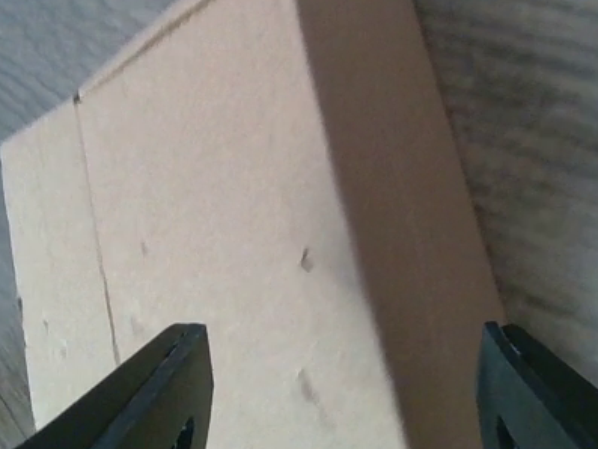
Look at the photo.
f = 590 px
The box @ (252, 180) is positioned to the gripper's left.
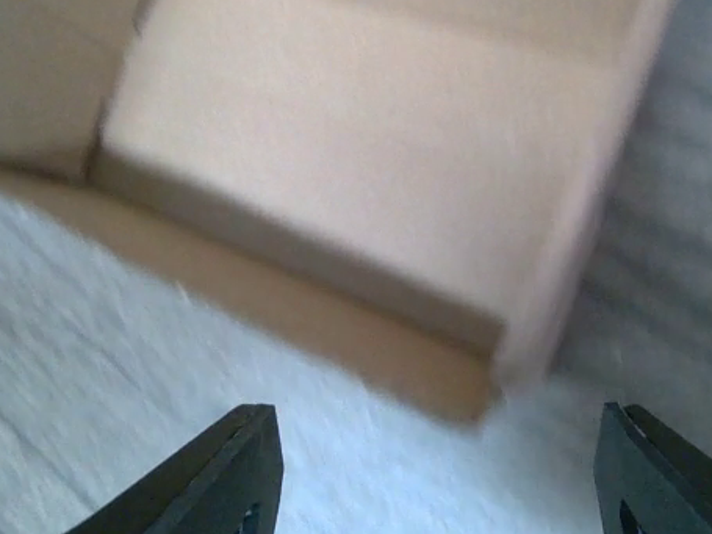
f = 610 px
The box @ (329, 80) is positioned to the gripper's left.
